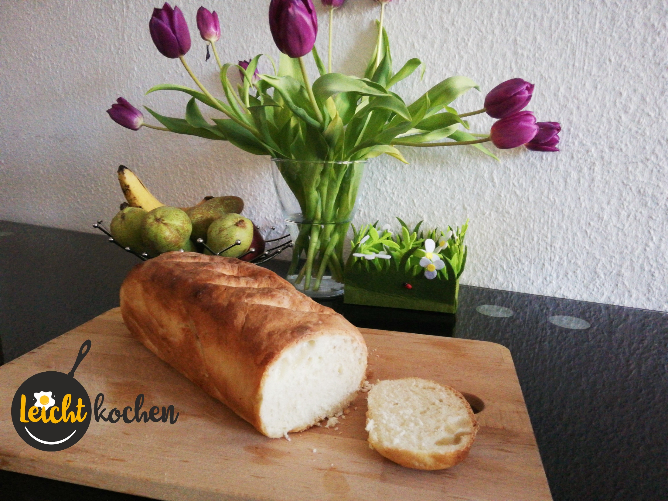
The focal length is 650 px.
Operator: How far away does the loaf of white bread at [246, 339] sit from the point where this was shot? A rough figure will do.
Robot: ~59 centimetres
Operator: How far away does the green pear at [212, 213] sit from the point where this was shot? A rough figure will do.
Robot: ~86 centimetres
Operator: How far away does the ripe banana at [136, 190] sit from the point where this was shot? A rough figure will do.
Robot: ~90 centimetres
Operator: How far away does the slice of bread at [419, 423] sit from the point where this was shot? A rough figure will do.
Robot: ~58 centimetres
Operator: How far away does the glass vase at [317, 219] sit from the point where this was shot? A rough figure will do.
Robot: ~80 centimetres
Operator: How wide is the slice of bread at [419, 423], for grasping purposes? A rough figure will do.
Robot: ~10 centimetres
